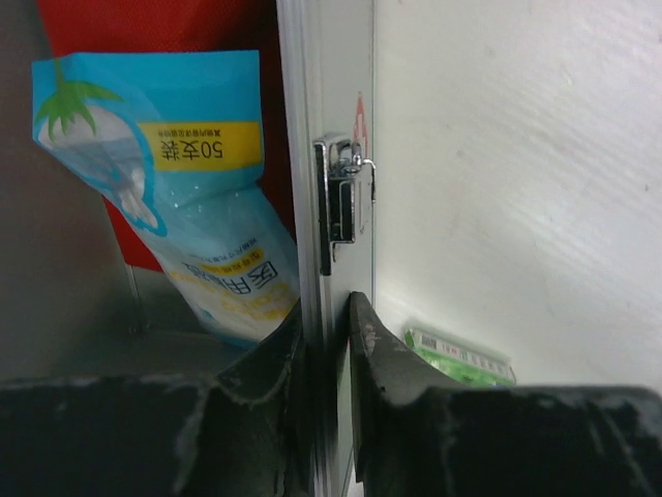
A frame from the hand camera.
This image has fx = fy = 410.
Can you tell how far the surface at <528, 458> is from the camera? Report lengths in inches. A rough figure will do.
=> Maybe 1 in.
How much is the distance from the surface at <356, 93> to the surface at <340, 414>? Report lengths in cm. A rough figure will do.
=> Straight line: 11 cm.
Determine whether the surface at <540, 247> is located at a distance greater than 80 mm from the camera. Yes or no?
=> Yes
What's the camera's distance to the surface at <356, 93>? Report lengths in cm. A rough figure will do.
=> Around 14 cm.
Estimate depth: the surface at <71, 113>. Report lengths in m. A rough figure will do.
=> Depth: 0.15 m.
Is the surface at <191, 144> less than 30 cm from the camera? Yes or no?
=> Yes
